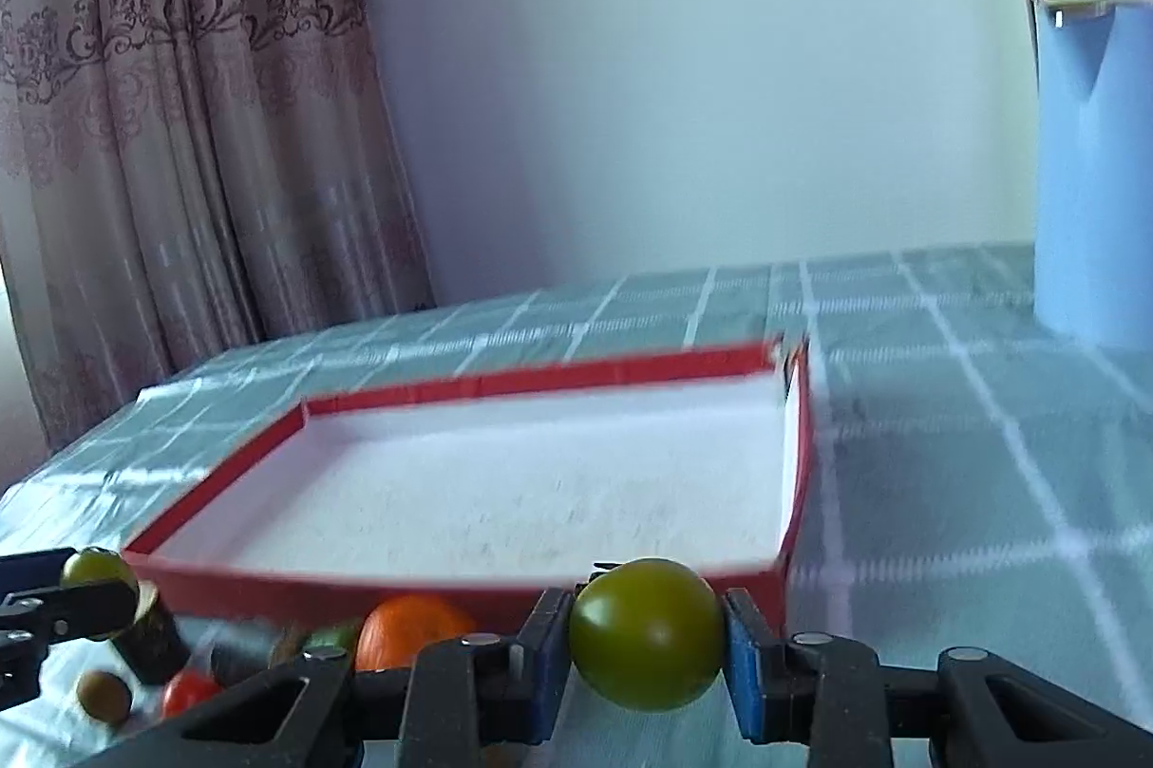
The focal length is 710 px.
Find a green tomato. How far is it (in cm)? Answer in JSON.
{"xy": [644, 627], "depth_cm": 12.4}
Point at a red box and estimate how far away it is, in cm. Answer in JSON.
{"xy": [486, 491], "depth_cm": 35.3}
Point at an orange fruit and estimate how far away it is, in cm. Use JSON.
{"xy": [402, 624], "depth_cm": 20.9}
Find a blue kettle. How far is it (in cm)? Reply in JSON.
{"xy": [1129, 259], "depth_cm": 35.4}
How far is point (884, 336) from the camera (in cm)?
45.5
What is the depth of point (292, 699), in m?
0.079
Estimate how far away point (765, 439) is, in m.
0.349
